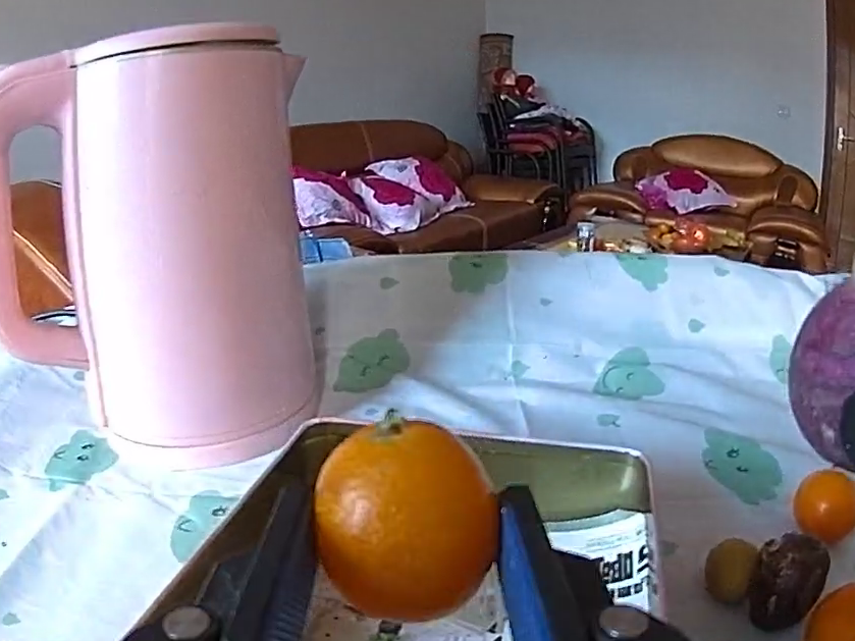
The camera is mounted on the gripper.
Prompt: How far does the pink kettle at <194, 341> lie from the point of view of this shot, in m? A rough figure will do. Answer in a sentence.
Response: The camera is separated from the pink kettle at <194, 341> by 0.30 meters.

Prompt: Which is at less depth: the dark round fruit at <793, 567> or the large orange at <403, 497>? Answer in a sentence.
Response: In the depth comparison of the dark round fruit at <793, 567> and the large orange at <403, 497>, the closer one is the large orange.

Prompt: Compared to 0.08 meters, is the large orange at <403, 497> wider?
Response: no

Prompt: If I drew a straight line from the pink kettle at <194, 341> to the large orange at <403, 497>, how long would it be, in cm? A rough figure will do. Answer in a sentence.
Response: Taking depth into account, the pink kettle at <194, 341> and the large orange at <403, 497> are 23 centimeters apart.

